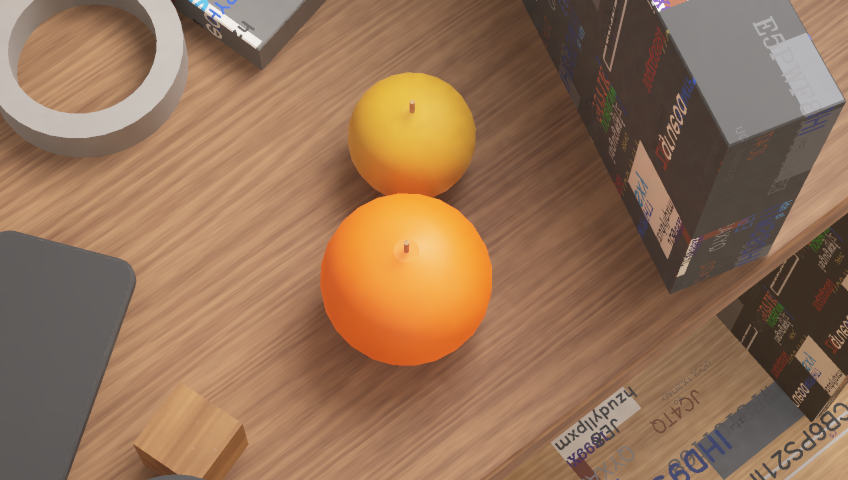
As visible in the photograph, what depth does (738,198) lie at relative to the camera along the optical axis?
818 mm

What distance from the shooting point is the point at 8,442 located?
0.87 meters

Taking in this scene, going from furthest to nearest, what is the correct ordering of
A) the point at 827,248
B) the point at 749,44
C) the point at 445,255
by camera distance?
the point at 827,248, the point at 445,255, the point at 749,44

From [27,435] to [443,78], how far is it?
0.921 ft

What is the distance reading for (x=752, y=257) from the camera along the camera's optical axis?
915mm

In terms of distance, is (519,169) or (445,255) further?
(519,169)

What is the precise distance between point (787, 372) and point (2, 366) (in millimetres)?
954

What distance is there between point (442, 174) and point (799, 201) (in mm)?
188

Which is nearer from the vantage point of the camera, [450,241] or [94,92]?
[450,241]

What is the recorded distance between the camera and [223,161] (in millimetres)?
939

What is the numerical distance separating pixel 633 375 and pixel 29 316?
0.30m

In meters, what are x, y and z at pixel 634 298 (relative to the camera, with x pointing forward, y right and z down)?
(0.914, 0.105, 0.029)

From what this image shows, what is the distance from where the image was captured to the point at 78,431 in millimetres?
877

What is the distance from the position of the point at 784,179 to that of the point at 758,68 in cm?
7.6

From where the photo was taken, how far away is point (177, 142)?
3.092 feet

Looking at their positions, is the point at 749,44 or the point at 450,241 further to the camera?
the point at 450,241

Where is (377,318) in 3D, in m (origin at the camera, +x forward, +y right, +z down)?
(0.841, -0.021, 0.036)

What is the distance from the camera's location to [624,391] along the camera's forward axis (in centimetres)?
170.9

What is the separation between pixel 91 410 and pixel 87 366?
21 mm

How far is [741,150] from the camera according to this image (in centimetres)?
76.0

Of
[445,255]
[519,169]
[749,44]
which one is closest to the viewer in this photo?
[749,44]

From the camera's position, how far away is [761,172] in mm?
798

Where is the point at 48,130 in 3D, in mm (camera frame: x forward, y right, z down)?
(918, -189, -55)
